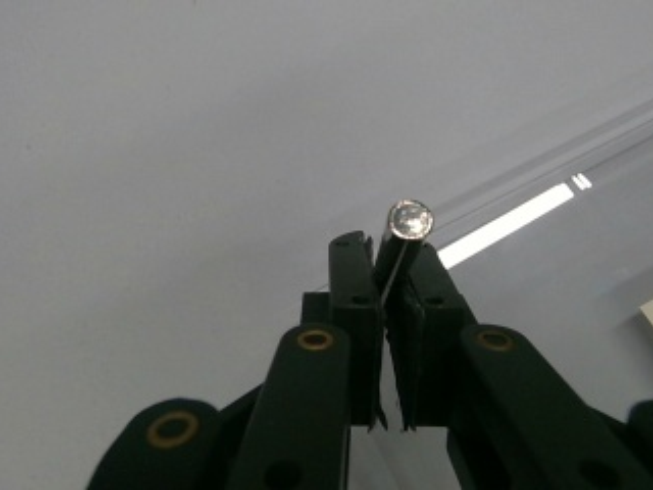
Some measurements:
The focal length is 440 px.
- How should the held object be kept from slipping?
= Keep a steady, firm grip on its sides and move it slowly.
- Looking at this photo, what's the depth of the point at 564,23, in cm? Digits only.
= 18.1
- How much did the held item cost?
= I can't tell its price from the photo.
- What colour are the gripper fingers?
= The gripper fingers are black.
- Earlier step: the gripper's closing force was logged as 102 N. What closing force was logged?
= The logged closing force was 102 N.
